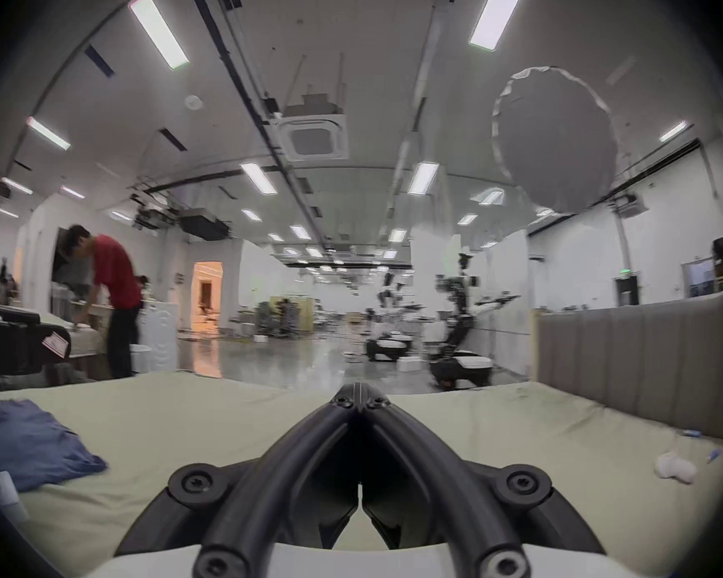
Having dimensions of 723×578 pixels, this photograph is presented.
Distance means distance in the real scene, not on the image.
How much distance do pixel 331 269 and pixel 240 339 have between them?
3798 mm

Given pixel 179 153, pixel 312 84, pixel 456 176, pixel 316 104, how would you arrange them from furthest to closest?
pixel 456 176, pixel 179 153, pixel 312 84, pixel 316 104

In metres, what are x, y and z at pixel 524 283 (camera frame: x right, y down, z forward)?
(1.930, -0.062, 2.378)

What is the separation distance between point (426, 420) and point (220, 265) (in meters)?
7.779

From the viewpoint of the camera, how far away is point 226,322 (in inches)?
253.34

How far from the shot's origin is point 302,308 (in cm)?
725.8

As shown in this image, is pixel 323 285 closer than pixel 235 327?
No

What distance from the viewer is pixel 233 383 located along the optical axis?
3.207 feet

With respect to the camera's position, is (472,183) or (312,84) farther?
(472,183)

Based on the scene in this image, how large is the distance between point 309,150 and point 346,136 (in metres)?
0.652

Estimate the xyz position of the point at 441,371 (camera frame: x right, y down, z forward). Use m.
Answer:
(0.850, 0.878, 2.345)

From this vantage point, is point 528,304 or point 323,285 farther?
point 323,285

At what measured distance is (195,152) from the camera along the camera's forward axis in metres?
4.935

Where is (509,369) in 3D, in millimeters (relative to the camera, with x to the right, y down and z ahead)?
(1966, 1075, 2642)

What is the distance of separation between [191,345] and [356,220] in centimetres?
688.6

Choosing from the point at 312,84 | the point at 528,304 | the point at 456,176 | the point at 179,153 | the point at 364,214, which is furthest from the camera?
the point at 364,214

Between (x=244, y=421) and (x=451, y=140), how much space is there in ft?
22.529

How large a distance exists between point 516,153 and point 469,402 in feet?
4.559

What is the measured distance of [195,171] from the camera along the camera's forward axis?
5.448 metres

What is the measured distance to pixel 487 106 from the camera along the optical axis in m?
3.738

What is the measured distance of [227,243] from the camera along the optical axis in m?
6.813

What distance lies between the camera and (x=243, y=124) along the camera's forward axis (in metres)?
4.383

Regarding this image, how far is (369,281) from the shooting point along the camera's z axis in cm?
794.4
